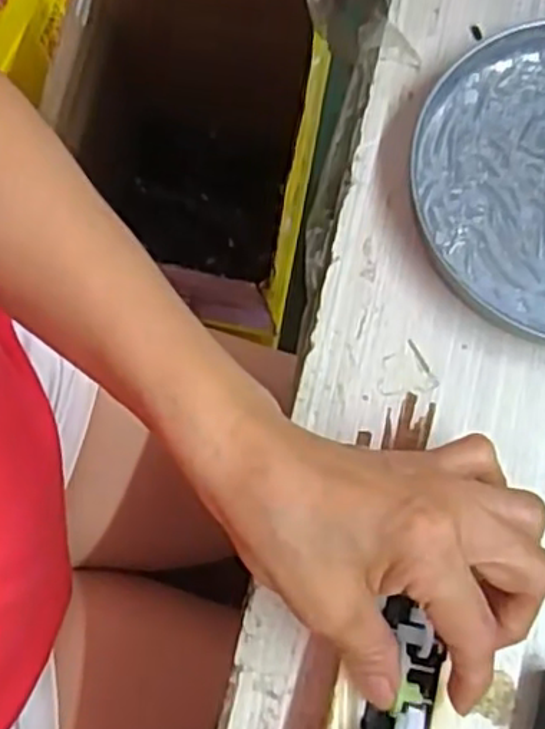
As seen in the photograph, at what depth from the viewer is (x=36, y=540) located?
0.390 m

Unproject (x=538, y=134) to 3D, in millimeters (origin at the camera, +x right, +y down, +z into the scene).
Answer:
(119, -103, 367)

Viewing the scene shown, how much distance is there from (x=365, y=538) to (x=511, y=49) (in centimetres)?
24.3

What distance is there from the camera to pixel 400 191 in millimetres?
360

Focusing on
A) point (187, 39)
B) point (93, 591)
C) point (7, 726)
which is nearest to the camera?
point (7, 726)

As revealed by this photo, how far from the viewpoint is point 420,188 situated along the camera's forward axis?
0.361 meters

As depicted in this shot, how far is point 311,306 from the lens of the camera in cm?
35.1

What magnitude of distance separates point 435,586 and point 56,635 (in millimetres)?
246

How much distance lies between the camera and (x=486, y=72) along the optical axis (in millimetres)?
371

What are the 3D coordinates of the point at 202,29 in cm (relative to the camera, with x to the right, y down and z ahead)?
(-6.9, -33.2, 81.5)

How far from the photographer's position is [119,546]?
480mm

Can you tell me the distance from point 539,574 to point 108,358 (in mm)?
162

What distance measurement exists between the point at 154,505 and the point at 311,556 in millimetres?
247

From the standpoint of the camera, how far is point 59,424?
446 millimetres

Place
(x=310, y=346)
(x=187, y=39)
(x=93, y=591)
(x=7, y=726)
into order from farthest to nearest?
(x=187, y=39) > (x=93, y=591) > (x=7, y=726) > (x=310, y=346)

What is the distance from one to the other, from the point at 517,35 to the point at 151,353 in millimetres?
225

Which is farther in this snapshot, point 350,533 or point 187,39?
point 187,39

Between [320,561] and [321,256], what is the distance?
153mm

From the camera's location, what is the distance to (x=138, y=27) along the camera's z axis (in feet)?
2.742

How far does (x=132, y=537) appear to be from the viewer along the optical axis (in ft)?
1.581

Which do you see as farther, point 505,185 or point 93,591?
point 93,591

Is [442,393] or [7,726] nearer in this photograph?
[442,393]

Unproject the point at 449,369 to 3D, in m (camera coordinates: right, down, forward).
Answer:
(0.075, 0.002, 0.342)
